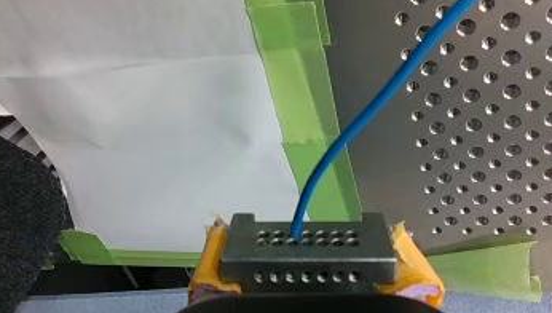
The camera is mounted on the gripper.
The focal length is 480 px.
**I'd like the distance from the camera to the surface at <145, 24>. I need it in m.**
0.304 m

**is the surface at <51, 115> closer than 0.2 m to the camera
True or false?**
false

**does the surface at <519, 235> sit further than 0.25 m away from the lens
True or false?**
true

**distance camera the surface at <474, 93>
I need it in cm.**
26.6 cm

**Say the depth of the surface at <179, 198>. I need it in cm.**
41.1 cm

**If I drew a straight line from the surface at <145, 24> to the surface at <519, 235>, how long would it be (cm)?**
28.1 cm

